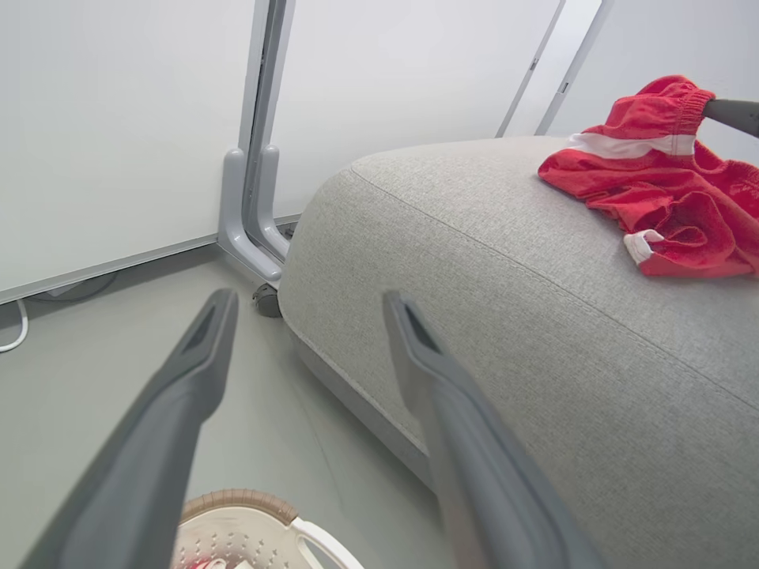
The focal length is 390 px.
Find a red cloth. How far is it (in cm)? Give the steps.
Location: (637, 167)
Opposite edges: (610, 114), (737, 274)
Size in the image = sqrt((737 - 610)^2 + (274 - 114)^2) = 204 px
True size ≈ 18.0 cm
Depth = focal length * true size / size in the image = 390 * 18.0 / 204 = 34.4 cm
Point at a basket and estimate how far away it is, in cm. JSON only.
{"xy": [240, 524], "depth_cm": 30.4}
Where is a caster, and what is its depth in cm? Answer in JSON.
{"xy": [265, 297], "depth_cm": 68.4}
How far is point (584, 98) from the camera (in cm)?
122.3
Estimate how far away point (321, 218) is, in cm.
44.6
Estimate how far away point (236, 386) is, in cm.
56.6
